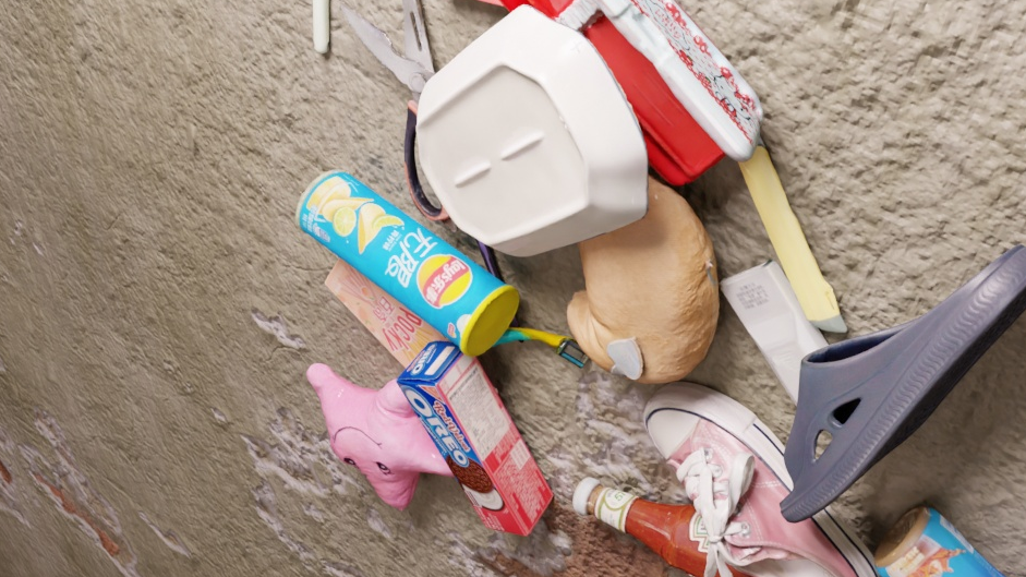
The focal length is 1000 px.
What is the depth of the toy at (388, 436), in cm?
105.0
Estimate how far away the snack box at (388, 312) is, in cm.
97.9
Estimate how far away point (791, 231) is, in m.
0.700
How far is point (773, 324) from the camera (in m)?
0.738
